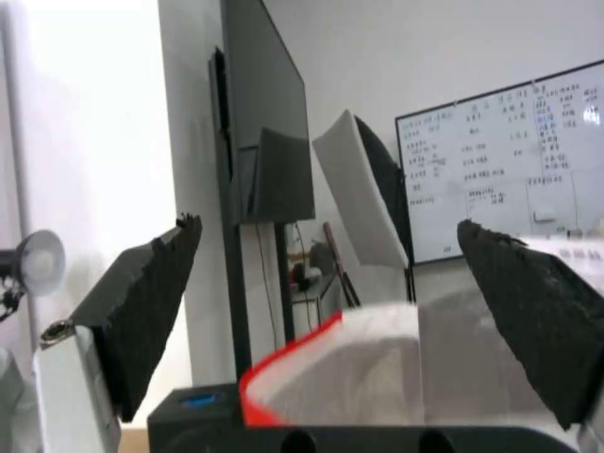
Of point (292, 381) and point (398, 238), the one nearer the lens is point (292, 381).
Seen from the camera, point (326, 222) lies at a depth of 2.9 m.
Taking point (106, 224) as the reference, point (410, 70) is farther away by 1.8 m.
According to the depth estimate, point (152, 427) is 0.7 m from the camera.
